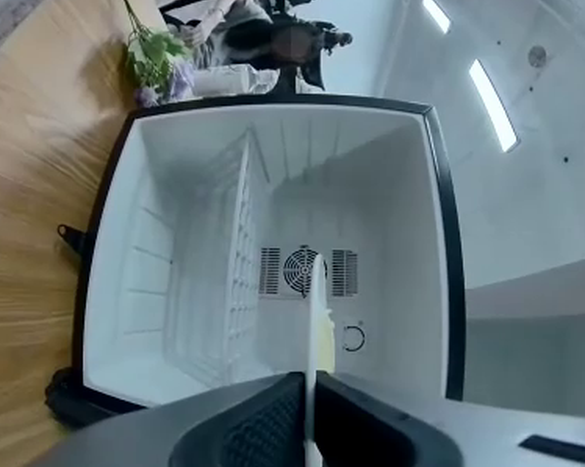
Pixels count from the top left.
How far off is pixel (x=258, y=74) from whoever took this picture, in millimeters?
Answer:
455
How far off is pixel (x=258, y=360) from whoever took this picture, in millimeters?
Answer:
371
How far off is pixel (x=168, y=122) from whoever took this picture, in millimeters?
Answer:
305
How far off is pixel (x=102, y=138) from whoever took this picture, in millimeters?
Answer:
287
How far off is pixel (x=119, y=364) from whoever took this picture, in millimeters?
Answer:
247
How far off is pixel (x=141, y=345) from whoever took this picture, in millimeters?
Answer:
299
